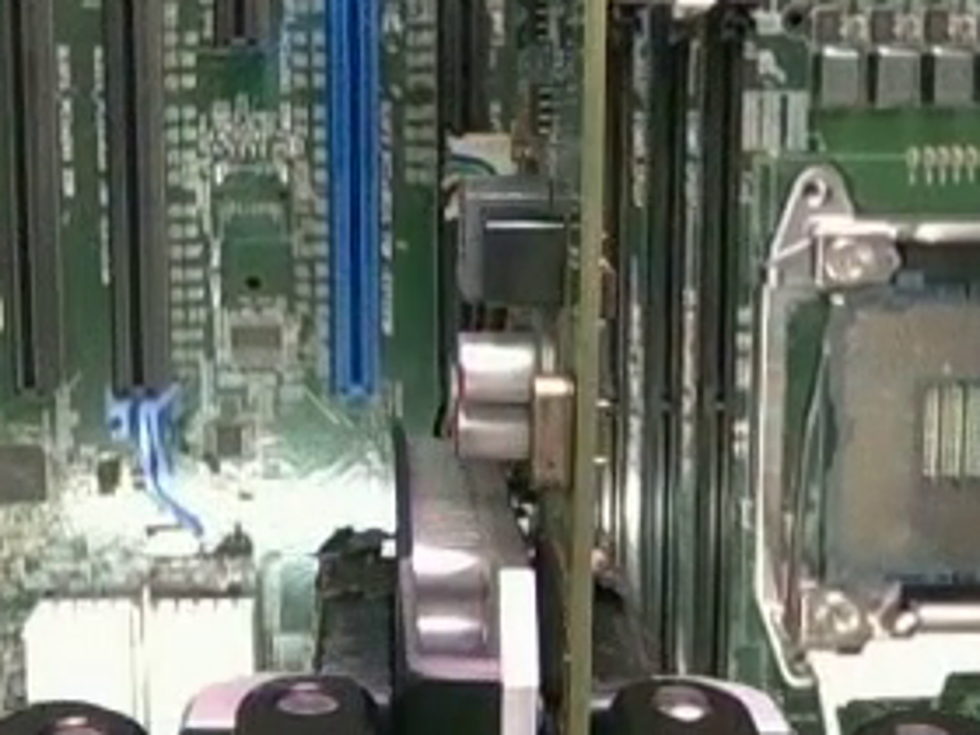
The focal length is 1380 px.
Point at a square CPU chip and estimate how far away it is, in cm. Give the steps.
Position in the image: (960, 379)
Endpoints: (959, 578), (964, 287)
Size in the image = √((964 - 959)² + (578 - 287)²) = 291 px
Physical size ≈ 5.7 cm
Distance = focal length · physical size / size in the image = 1380 · 5.7 / 291 = 27.0 cm
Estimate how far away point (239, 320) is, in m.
0.263
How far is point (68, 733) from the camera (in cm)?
10.0
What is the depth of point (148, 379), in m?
0.260
